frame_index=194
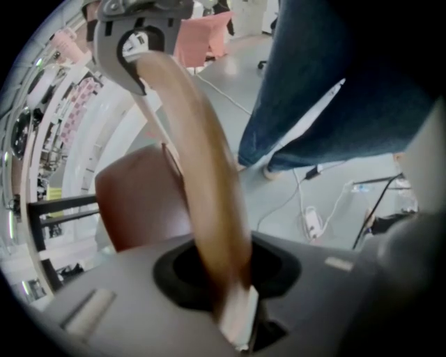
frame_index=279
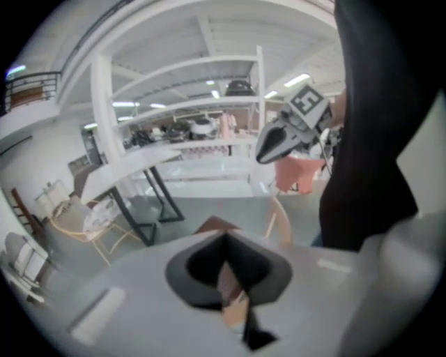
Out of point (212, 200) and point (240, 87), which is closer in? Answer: point (240, 87)
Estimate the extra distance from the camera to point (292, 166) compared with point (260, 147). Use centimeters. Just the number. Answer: 90.5
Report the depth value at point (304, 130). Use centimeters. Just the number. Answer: 16.3
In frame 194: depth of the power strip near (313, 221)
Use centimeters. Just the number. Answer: 60.6
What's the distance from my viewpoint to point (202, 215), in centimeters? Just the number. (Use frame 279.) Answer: 114.3
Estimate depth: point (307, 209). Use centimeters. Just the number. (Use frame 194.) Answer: 64.0
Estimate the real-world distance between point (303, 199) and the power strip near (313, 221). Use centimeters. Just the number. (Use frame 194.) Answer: 19.6
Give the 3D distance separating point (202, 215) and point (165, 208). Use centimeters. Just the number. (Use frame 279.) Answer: 51.7
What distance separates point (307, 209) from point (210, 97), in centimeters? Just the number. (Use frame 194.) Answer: 118.5
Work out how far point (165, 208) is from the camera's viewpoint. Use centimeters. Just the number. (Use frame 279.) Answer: 122.8
